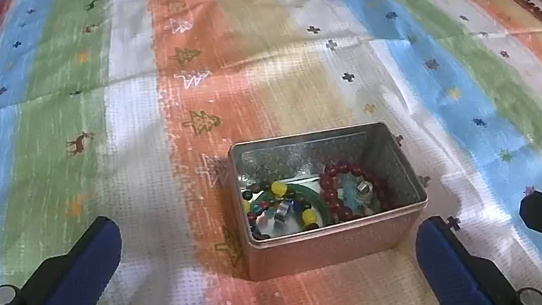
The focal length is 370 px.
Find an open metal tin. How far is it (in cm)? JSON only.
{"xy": [404, 183], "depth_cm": 27.9}
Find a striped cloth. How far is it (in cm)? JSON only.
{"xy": [143, 145], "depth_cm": 35.7}
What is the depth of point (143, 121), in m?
0.38
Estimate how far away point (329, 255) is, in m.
0.27
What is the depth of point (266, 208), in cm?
31.3
